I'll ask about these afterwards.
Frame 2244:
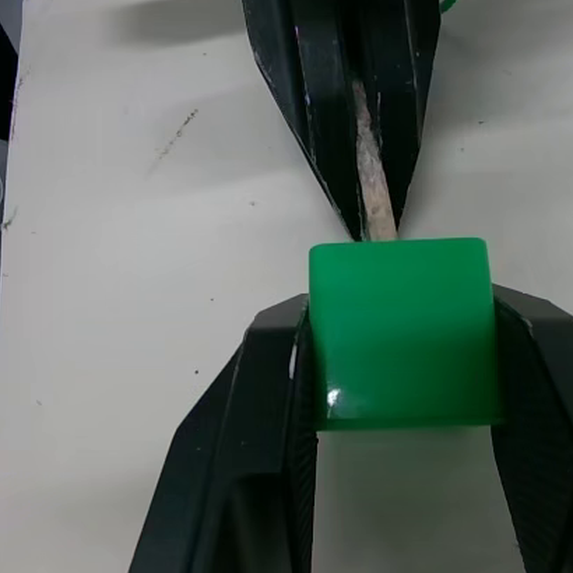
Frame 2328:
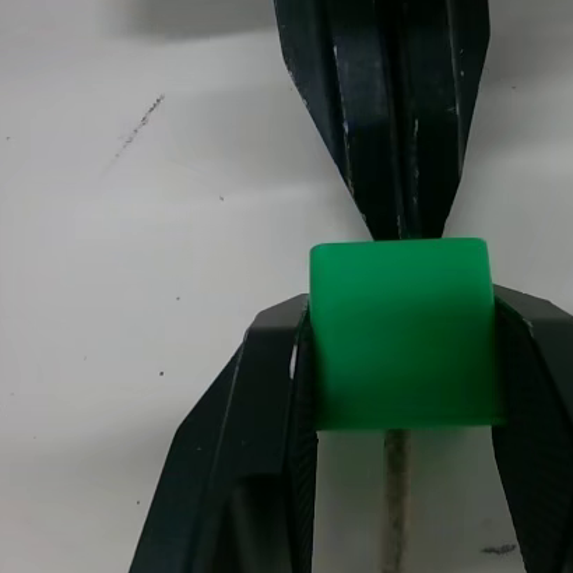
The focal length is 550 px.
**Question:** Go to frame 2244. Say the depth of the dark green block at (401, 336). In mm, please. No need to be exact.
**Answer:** 81 millimeters.

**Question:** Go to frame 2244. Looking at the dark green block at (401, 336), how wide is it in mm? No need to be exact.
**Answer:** 26 millimeters.

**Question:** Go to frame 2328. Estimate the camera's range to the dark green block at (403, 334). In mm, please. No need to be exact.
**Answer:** 80 millimeters.

